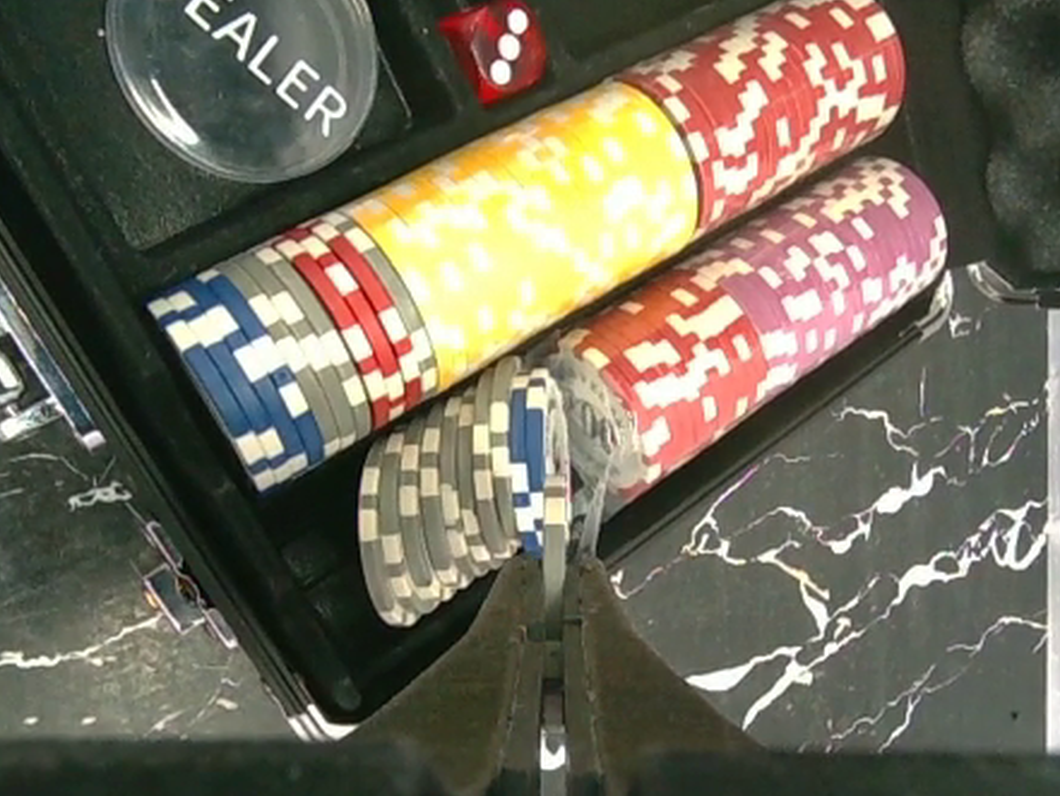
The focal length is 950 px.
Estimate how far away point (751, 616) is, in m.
0.291
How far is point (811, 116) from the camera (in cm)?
20.8
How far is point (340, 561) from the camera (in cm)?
19.8
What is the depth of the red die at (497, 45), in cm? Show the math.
True span ≈ 1.7 cm
Edge pixels: (480, 5), (516, 89)
Apparent span = √((516 - 480)² + (89 - 5)²) = 91 px
Distance from the camera = focal length · true span / apparent span = 950 · 1.7 / 91 = 17.7 cm
